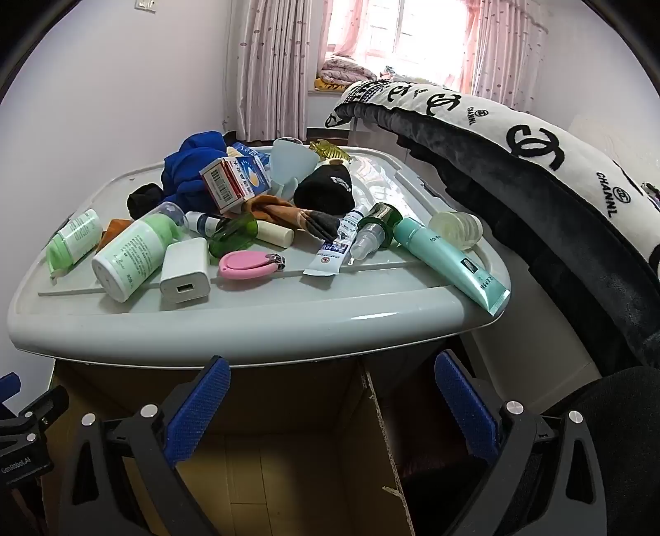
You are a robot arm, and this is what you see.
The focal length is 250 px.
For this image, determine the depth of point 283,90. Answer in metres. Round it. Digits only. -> 1.46
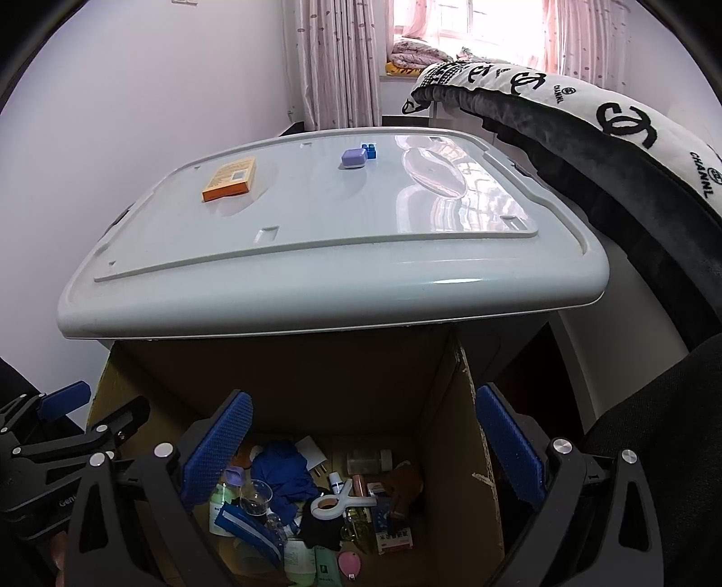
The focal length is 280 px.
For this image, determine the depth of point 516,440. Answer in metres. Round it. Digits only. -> 0.07
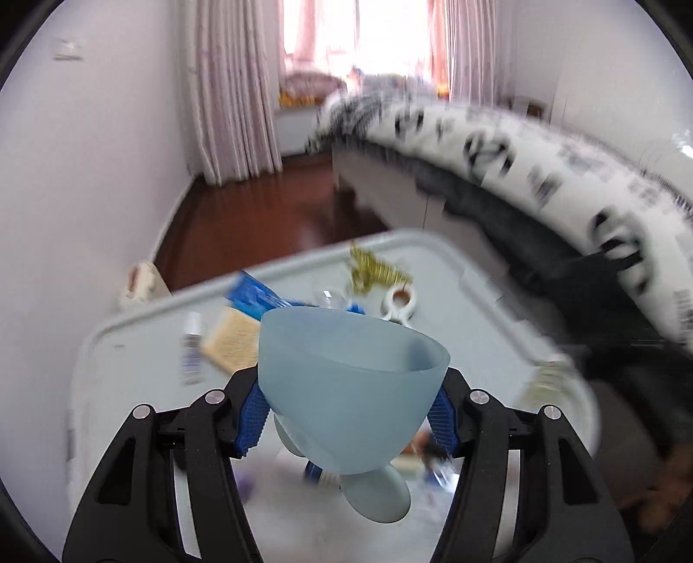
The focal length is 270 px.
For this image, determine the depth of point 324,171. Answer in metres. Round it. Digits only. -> 1.75
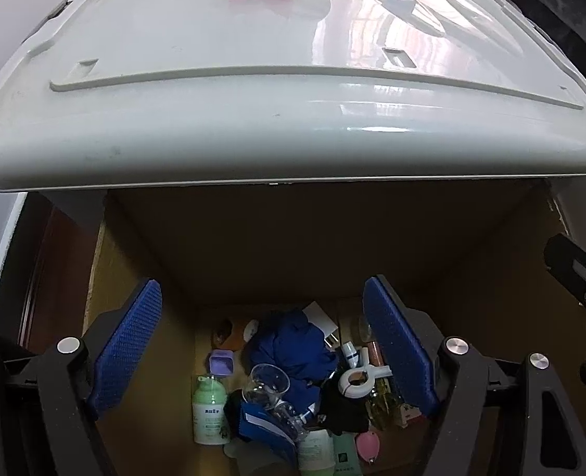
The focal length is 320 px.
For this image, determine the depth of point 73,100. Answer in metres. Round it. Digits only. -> 0.15
